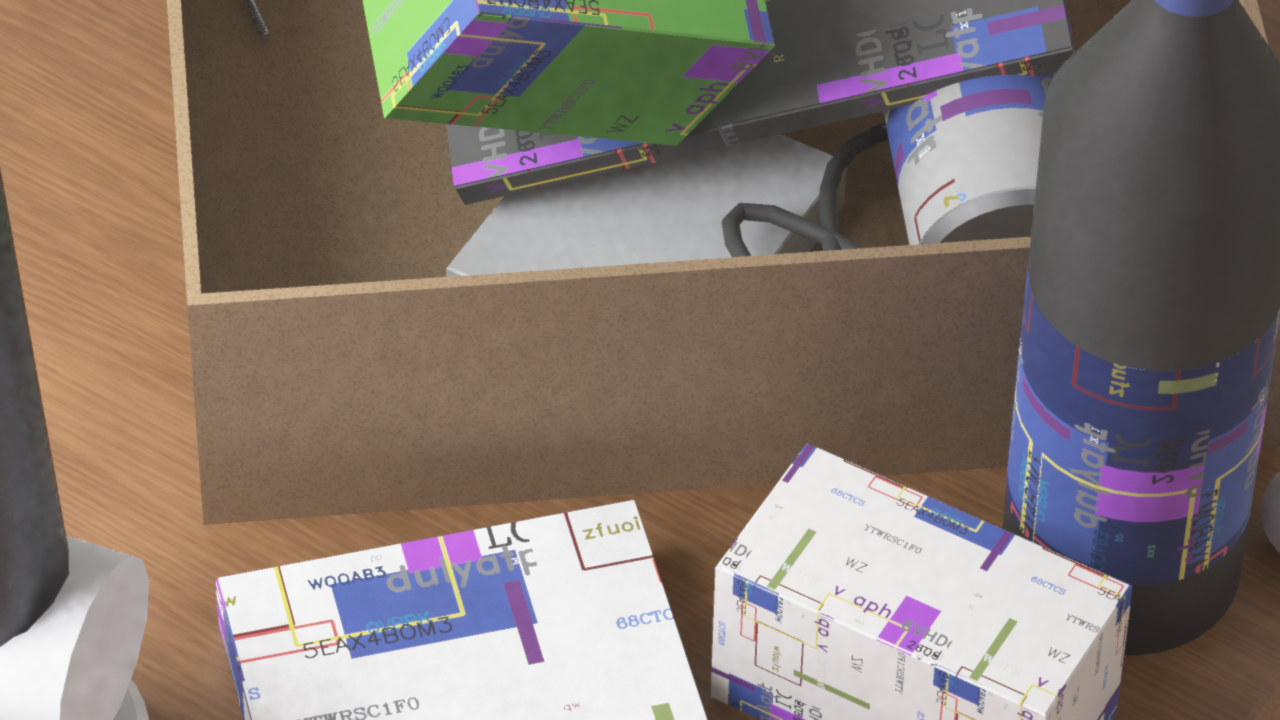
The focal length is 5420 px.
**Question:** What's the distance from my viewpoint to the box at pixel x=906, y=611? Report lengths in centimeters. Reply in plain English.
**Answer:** The box at pixel x=906, y=611 sits 186 centimetres from the camera.

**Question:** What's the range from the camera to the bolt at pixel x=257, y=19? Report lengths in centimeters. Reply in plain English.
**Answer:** The bolt at pixel x=257, y=19 has a depth from the camera of 214 centimetres.

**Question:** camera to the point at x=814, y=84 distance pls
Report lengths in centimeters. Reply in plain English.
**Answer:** The point at x=814, y=84 sits 201 centimetres from the camera.

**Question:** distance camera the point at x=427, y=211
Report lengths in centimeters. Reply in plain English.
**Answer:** The estimated depth of the point at x=427, y=211 from the camera is 208 centimetres.

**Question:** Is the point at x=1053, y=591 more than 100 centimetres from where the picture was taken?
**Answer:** Yes

